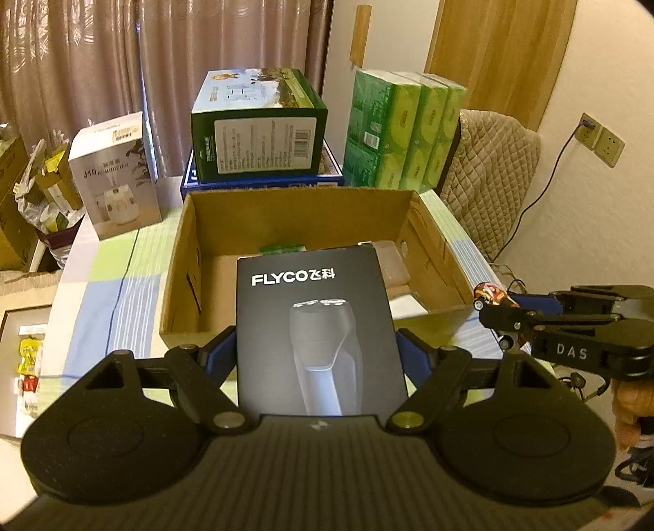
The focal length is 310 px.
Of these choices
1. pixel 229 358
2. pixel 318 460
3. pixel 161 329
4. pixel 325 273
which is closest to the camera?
pixel 318 460

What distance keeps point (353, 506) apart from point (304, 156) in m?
0.466

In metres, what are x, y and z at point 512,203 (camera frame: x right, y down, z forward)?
(0.629, -0.184, 0.844)

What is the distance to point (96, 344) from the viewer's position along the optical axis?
33.2 centimetres

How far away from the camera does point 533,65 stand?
1.846 feet

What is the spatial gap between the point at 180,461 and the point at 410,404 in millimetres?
53

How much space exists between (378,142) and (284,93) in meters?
0.175

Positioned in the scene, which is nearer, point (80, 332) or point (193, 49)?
point (80, 332)

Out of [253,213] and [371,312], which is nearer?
[371,312]

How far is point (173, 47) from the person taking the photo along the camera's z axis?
0.957 m

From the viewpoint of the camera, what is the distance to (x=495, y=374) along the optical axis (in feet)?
0.269

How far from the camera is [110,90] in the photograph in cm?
99.0

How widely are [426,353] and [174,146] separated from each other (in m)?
1.530

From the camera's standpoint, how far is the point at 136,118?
1.342 ft

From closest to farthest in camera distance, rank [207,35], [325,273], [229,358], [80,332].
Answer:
[229,358], [325,273], [80,332], [207,35]

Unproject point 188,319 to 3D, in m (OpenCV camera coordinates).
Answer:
(-0.152, 0.070, 0.327)

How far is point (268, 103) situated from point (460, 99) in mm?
393

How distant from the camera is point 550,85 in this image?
2.021 ft

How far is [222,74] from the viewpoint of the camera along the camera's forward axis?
0.495 meters

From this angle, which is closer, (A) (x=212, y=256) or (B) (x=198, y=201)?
(B) (x=198, y=201)

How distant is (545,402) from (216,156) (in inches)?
18.14

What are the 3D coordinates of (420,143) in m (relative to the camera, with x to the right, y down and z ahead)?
(0.194, -0.223, 0.536)

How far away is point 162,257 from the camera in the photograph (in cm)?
45.3
